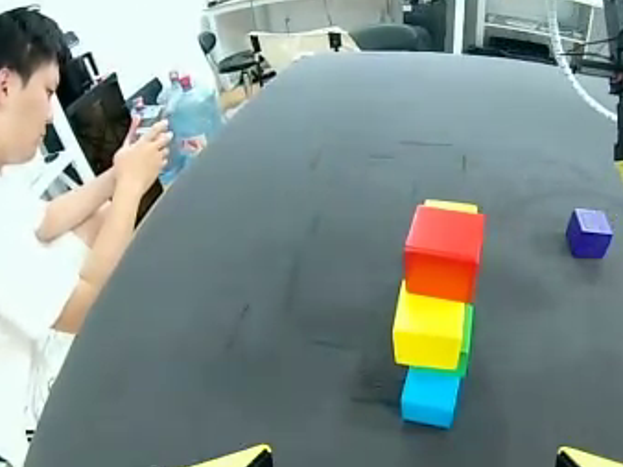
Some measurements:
Depth estimate for the spot at x=142, y=386, please. (in centimeters) Tell me briefly.
27.1 centimetres from the camera.
i need the depth for the spot at x=568, y=314
(in centimeters) Tell me briefly.
23.4 centimetres from the camera.
How far from the camera would you say the spot at x=561, y=285 is? (in centimeters) Answer in a sentence.
I'd estimate 25.4 centimetres.
Which has more distance from the camera: the spot at x=590, y=139 or the spot at x=236, y=311? Answer in a sentence.
That's the spot at x=590, y=139.
depth of the spot at x=419, y=48
(in centimeters) Tell me briefly.
Looks like 155.5 centimetres.
What's the z-distance of the spot at x=526, y=19 from the camera? (in centimeters) Answer in a sentence.
That's 218.8 centimetres.
how far is it the spot at x=526, y=19 to the spot at x=142, y=386
(in centimeters) Tell me briefly.
Estimated: 300.3 centimetres.
